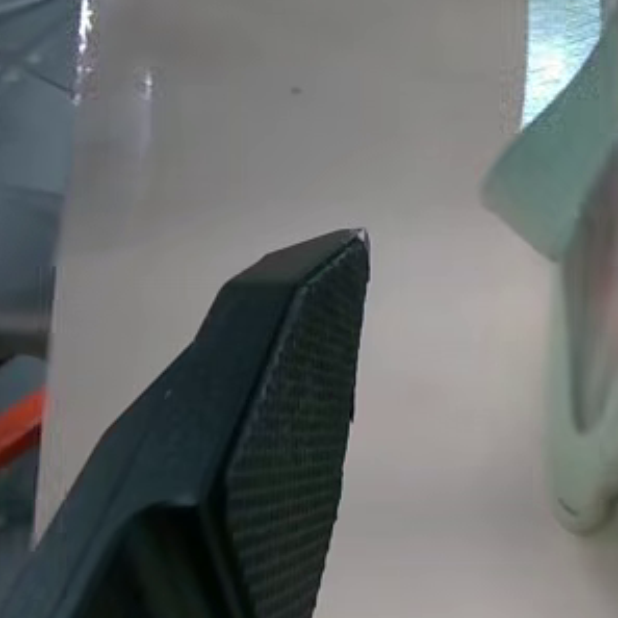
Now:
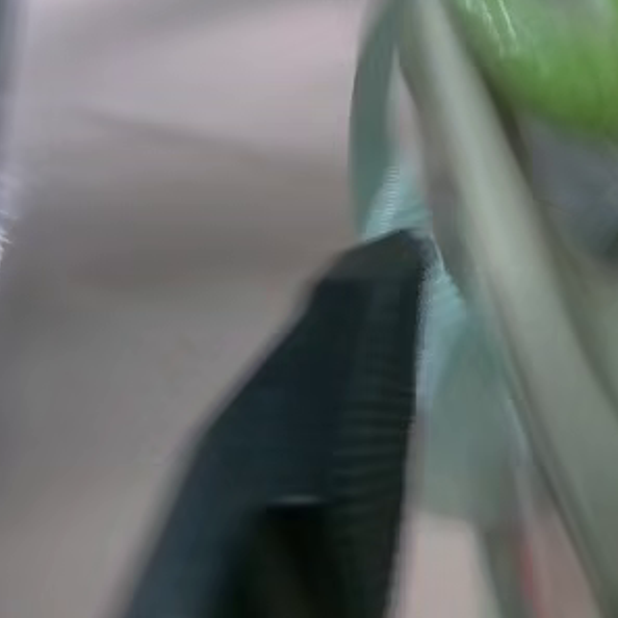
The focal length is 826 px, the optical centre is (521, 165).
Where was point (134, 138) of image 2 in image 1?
out of view
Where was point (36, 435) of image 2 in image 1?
[147, 166]
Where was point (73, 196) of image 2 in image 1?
out of view
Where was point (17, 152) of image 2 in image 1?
out of view
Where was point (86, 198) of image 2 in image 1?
out of view
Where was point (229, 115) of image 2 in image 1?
out of view
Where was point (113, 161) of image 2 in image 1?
out of view
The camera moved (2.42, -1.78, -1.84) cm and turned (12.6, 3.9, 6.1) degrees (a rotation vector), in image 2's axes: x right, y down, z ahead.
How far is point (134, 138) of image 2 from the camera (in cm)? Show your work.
Same point in image 1: out of view, so can't triangulate
Estimated depth ≈ 35.8 cm
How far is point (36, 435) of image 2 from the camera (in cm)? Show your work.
Same point in image 1: (147, 166)
Lens distortion: too large to triangulate
Estimated depth ≈ 26.3 cm
